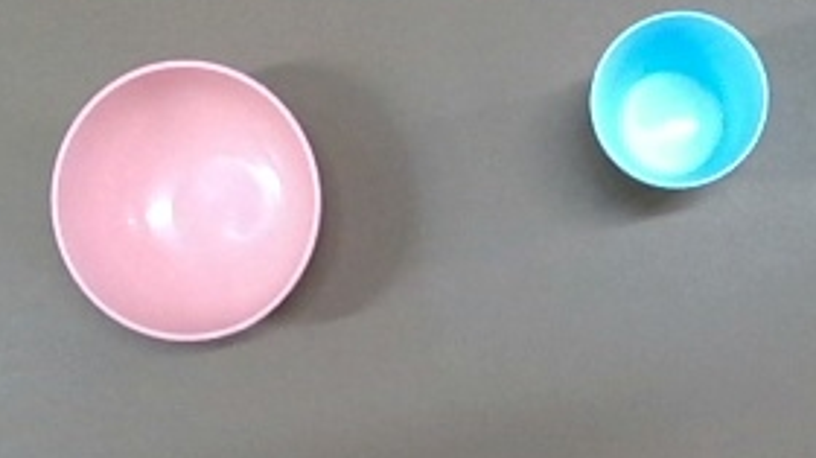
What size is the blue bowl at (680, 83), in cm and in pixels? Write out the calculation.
True span ~ 8.5 cm
Edges: (680, 13), (680, 188)
Apparent span = 188 - 13 = 175 px
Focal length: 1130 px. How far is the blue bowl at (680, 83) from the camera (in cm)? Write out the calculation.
Depth = focal length * true span / apparent span = 1130 * 8.5 / 175 = 54.9 cm
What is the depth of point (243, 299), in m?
0.584
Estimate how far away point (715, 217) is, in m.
0.573
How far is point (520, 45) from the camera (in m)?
0.578
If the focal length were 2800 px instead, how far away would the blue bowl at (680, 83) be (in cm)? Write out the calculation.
Depth = focal length * true span / apparent span = 2800 * 8.5 / 175 = 136.0 cm
